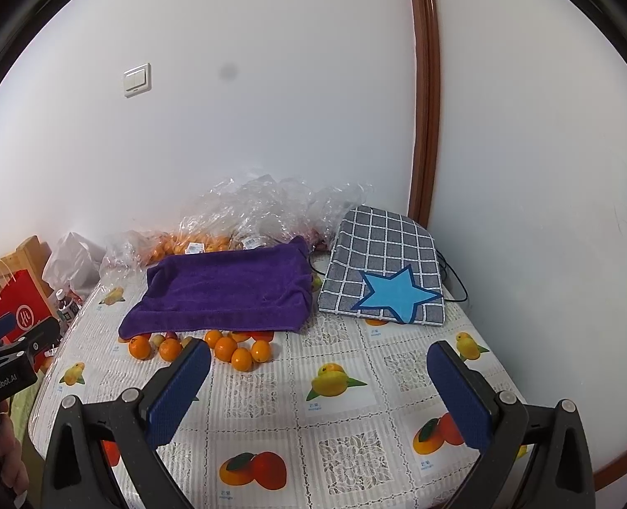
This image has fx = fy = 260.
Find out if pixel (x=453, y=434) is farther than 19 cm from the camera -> yes
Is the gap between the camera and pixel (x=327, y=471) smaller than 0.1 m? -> no
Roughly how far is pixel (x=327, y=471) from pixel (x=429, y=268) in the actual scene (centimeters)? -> 43.5 cm
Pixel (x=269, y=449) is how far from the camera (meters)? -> 0.244 m
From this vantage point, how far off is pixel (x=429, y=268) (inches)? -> 20.0 in
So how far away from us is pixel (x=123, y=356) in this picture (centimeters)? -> 34.7 cm
